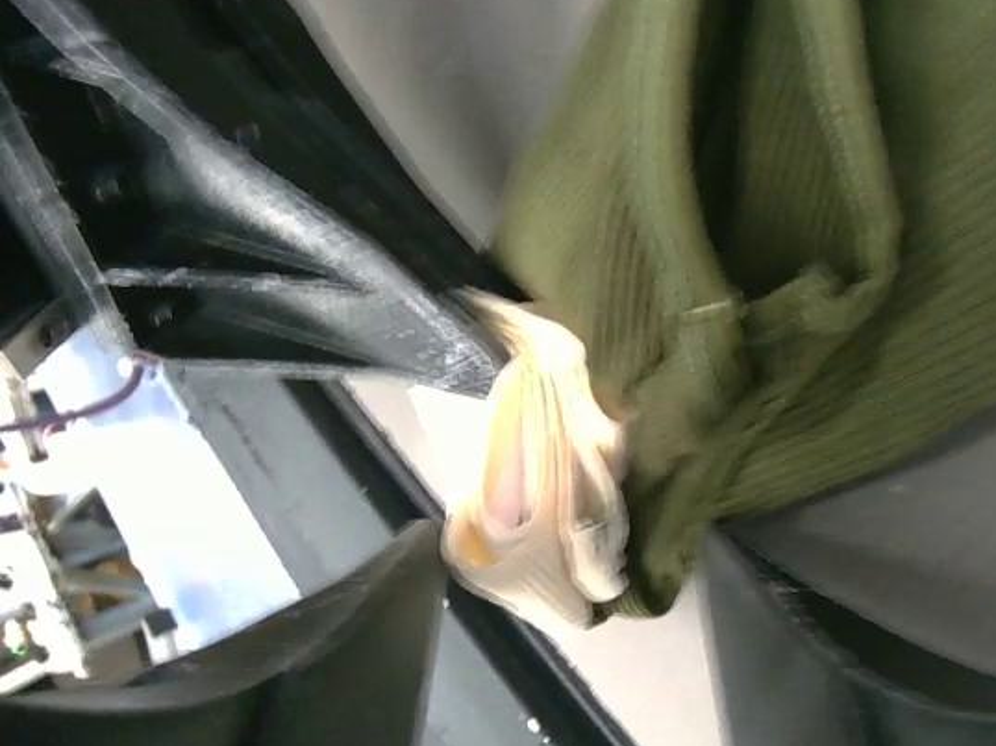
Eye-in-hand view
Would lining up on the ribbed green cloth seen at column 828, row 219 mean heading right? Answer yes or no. Yes.
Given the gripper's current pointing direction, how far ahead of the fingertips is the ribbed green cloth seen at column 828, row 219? 6 millimetres.
